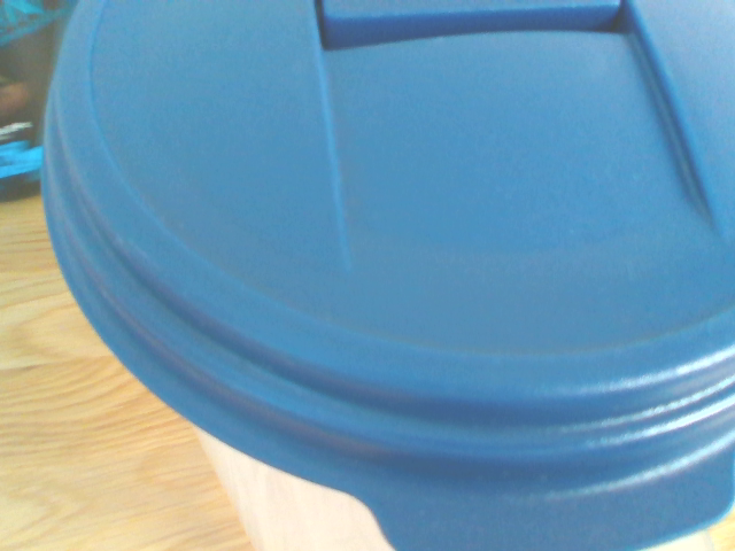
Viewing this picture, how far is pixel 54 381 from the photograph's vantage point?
324 mm

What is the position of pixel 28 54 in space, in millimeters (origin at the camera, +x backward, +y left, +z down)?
(-311, 151, -95)

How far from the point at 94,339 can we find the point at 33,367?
1.14 inches

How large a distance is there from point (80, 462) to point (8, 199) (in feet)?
0.506

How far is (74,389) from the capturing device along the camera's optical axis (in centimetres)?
32.2

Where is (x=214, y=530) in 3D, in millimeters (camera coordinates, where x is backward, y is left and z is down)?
(-291, 64, 109)

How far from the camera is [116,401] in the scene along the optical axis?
0.320 meters

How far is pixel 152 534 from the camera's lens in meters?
0.289

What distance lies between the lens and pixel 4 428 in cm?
31.0

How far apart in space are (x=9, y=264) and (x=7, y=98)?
8.7 cm

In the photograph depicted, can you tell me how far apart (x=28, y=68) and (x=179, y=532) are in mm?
214

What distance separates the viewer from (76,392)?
322 millimetres

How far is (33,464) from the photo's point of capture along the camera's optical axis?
30.2cm

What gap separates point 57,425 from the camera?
0.313m

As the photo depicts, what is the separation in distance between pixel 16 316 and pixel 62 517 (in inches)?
4.12

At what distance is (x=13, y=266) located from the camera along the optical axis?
35.7cm

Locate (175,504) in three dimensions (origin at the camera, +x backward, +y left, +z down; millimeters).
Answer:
(-296, 82, 99)

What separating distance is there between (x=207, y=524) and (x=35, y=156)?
203mm
